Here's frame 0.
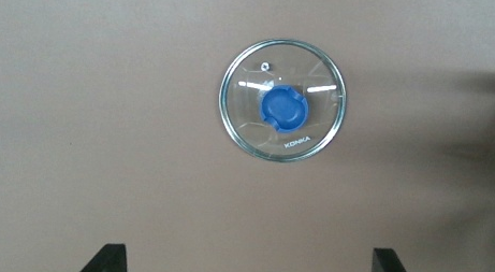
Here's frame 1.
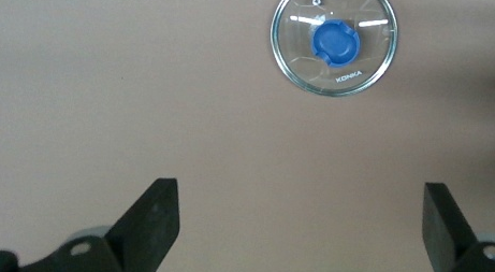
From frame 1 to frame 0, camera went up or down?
up
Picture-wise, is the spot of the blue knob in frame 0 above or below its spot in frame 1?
below
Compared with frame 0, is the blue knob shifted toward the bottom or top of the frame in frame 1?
top
